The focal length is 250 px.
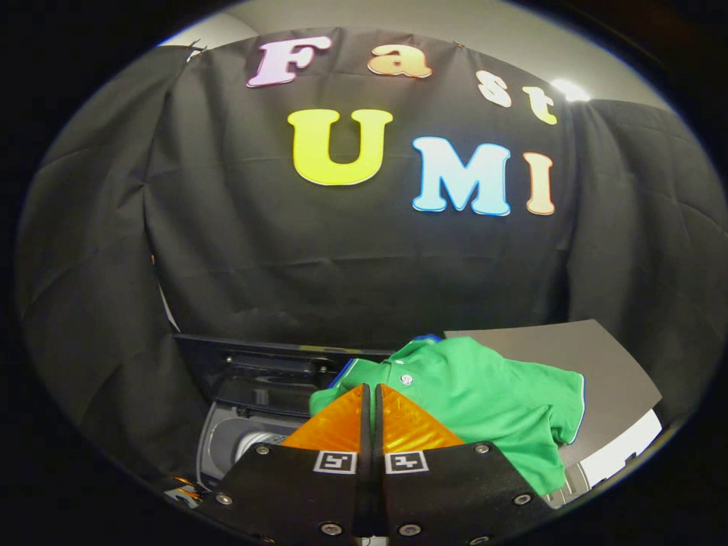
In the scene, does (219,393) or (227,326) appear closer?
(219,393)

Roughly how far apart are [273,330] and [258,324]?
2.23 inches

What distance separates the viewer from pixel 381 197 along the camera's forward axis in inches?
29.92

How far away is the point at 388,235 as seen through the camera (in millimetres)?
798

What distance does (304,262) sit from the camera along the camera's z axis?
785 mm

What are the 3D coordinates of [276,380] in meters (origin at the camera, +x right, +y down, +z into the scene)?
(-0.145, 0.197, 0.351)

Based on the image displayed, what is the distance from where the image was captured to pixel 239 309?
753 millimetres

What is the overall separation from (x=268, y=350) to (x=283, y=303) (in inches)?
19.79

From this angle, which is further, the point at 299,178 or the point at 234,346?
the point at 299,178

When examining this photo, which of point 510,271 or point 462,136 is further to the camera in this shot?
point 510,271

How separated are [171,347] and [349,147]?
3.094 feet

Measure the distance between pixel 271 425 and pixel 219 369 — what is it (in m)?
0.169

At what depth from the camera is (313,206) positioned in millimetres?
742

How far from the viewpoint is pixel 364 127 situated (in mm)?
674

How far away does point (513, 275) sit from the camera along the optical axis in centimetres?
88.0

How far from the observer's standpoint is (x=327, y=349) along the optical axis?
0.334 meters

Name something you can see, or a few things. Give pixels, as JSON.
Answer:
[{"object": "green polo shirt", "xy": [494, 402]}, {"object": "pale drum", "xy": [258, 444]}, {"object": "flat grey panel", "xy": [607, 364]}, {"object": "washing machine", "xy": [221, 447]}]

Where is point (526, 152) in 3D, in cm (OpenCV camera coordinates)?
(62.2, -55.7, 70.3)
